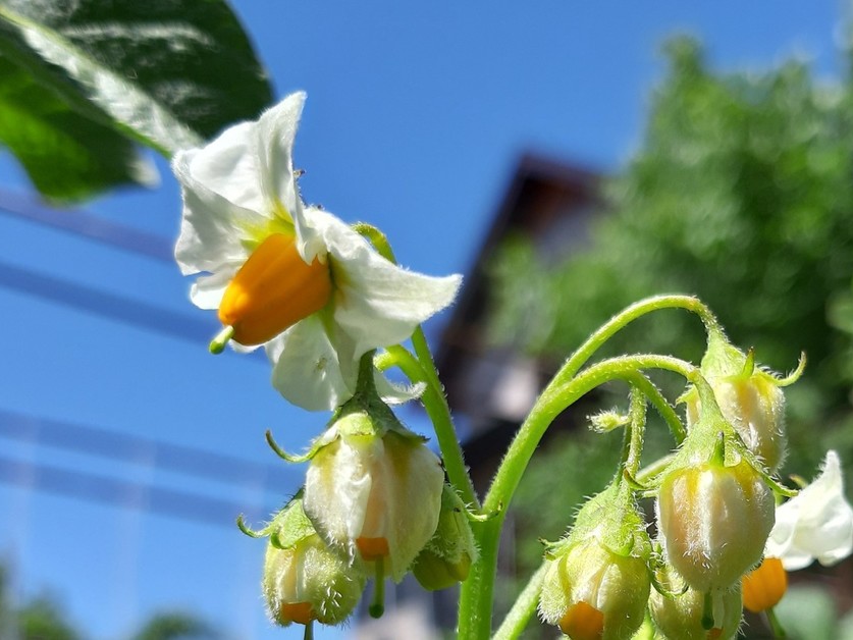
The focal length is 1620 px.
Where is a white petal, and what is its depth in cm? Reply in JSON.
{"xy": [375, 287], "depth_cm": 12.2}
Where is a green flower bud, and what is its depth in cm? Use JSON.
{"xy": [714, 507], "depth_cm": 12.3}
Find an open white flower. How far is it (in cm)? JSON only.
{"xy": [289, 264], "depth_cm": 12.7}
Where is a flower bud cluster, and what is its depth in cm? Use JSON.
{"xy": [365, 519], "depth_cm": 11.7}
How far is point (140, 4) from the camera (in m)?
0.126
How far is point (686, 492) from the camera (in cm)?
12.6
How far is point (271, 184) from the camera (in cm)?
12.7
